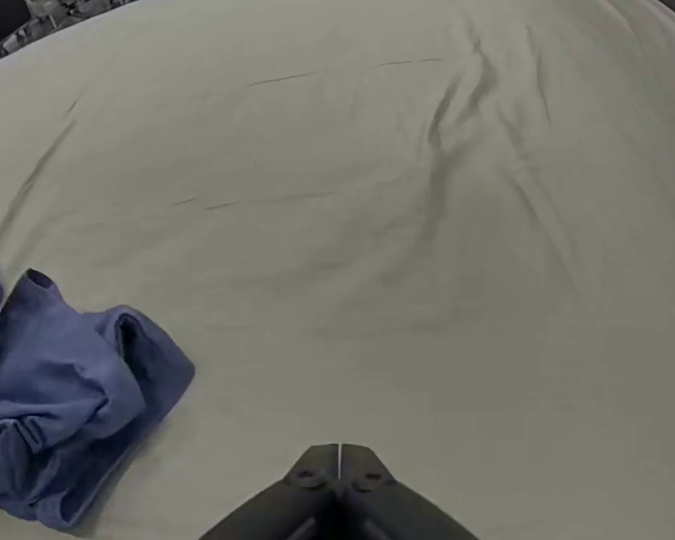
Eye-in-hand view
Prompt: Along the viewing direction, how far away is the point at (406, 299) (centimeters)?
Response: Approx. 27.7 centimeters

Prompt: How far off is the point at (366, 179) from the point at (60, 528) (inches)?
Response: Approx. 13.3 inches

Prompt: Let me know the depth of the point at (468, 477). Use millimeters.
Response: Approx. 203 millimeters

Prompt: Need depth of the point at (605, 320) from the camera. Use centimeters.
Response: Approx. 24.2 centimeters

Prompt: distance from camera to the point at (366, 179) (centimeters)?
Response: Approx. 35.5 centimeters

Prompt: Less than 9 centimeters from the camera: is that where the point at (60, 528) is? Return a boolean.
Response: False

